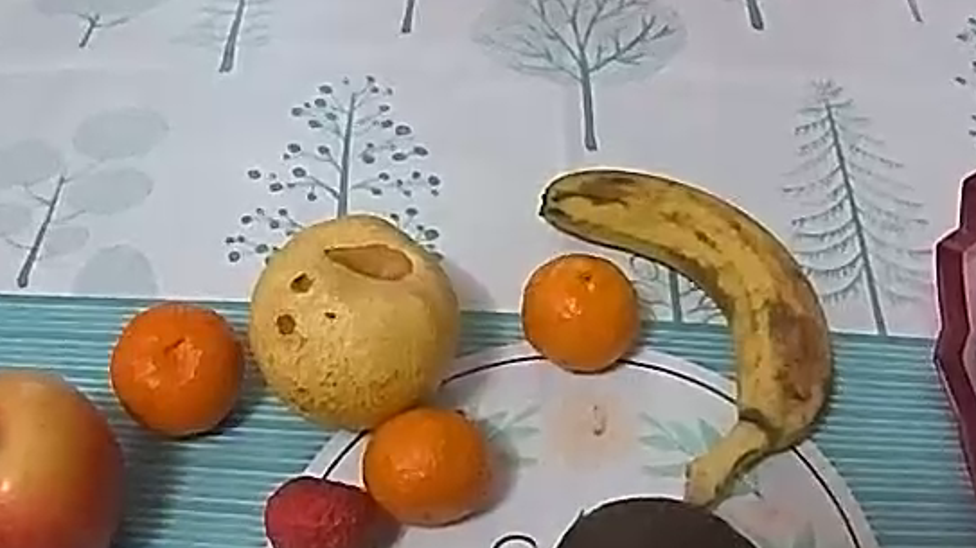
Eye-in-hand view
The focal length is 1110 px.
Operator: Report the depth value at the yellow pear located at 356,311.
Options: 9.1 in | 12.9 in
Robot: 12.9 in
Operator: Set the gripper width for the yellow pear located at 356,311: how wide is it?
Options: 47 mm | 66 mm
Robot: 66 mm
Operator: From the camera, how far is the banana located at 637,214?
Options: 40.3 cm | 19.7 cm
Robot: 40.3 cm
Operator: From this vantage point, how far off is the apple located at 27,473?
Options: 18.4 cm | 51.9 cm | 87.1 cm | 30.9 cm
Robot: 30.9 cm
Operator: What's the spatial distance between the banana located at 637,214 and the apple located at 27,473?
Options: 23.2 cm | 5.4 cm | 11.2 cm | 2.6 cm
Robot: 23.2 cm
